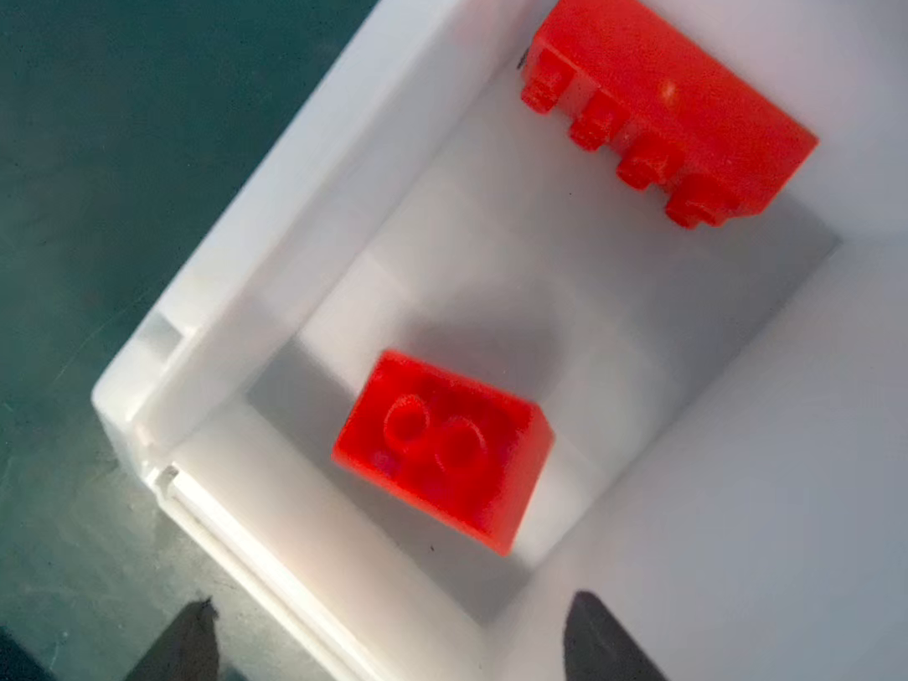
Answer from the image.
Measured against the two-stud red lego seen at (x=440, y=450), does the longer red lego seen at (x=666, y=96) sit left or right in the frame?
(a) left (b) right
(b) right
Compared with the longer red lego seen at (x=666, y=96), is the two-stud red lego seen at (x=440, y=450) down or up in the picture?
(a) down (b) up
(a) down
